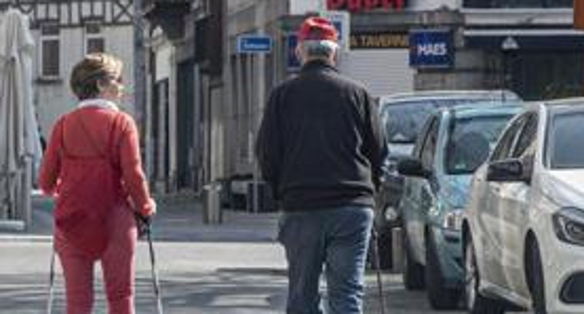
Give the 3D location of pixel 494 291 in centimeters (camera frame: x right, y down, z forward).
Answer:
(138, 92, 2020)

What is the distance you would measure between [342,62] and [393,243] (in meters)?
23.1

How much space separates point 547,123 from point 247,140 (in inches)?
1607

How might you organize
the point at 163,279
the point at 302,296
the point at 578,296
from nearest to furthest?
the point at 302,296, the point at 578,296, the point at 163,279

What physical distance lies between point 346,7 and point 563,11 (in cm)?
392

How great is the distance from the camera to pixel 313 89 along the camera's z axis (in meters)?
14.2

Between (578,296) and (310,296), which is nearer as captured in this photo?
(310,296)

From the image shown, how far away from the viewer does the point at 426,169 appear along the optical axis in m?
23.9

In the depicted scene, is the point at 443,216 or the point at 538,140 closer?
the point at 538,140

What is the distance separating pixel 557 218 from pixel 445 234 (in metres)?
4.62

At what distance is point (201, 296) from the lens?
2440cm

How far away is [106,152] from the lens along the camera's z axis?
1482cm

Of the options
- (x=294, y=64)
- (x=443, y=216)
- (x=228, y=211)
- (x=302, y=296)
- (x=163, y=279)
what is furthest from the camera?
(x=228, y=211)

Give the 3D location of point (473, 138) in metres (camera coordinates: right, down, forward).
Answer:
(1.52, -0.16, 24.73)

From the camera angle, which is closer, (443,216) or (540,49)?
(443,216)

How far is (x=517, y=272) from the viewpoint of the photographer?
62.5 feet

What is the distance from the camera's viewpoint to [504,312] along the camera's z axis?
71.5 feet

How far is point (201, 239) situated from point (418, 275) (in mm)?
14445

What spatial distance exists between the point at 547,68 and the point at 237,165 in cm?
1142

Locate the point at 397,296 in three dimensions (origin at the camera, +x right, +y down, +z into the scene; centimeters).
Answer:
(89, 117, 2496)

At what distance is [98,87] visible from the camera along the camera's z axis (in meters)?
15.0

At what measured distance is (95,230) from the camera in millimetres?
14773

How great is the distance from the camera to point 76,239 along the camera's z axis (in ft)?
48.4
